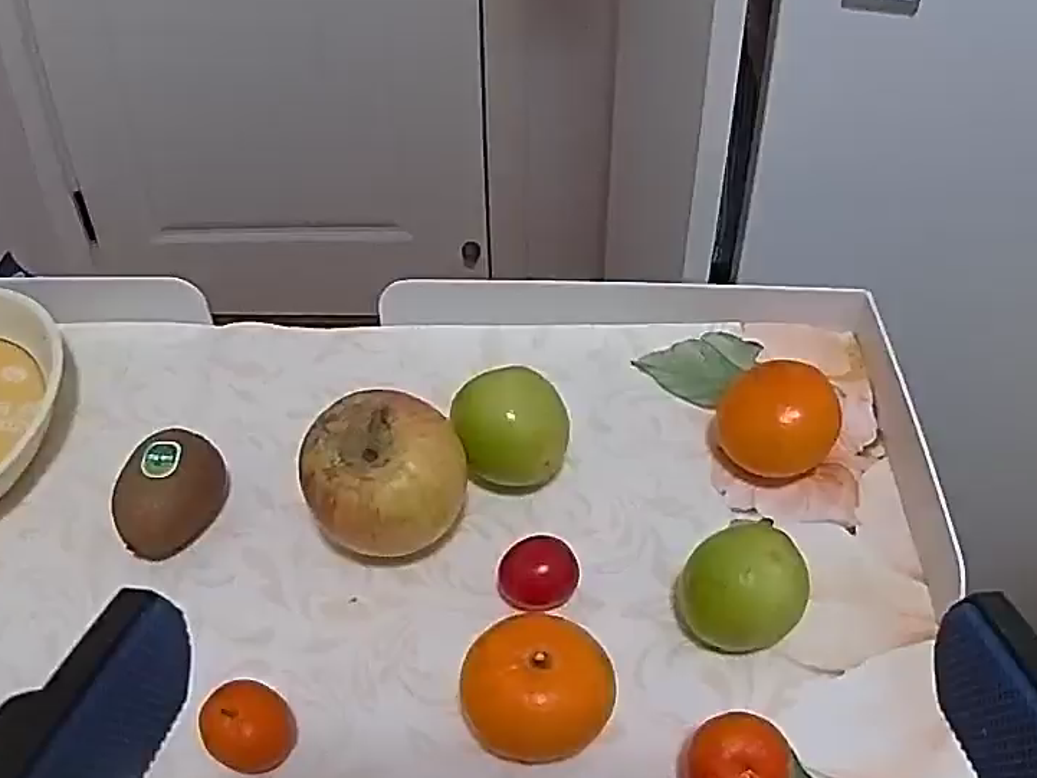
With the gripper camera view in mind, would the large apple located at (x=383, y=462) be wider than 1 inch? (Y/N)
Y

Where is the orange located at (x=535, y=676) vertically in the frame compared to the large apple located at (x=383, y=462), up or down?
Down

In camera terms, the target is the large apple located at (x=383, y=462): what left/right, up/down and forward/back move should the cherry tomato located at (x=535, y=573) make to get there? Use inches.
Left by 2.4 inches, up by 1.8 inches and back by 0.1 inches

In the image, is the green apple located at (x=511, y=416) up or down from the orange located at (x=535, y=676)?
Up

